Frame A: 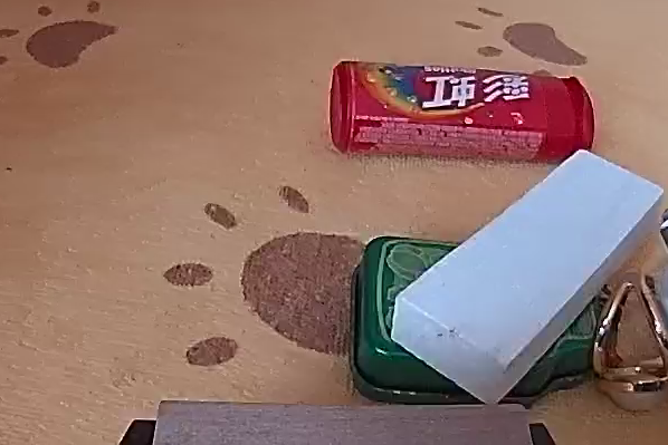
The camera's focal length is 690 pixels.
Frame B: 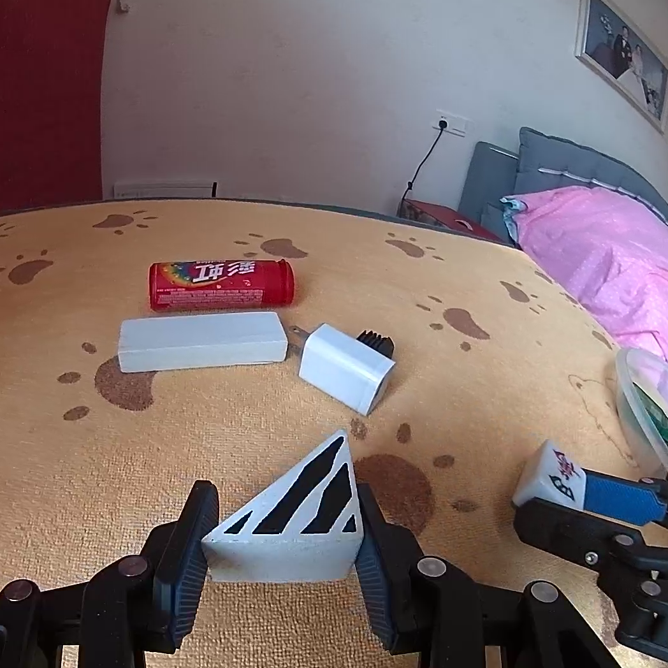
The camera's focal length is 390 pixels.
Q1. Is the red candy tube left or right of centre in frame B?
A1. left

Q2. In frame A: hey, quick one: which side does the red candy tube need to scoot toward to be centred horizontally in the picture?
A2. left

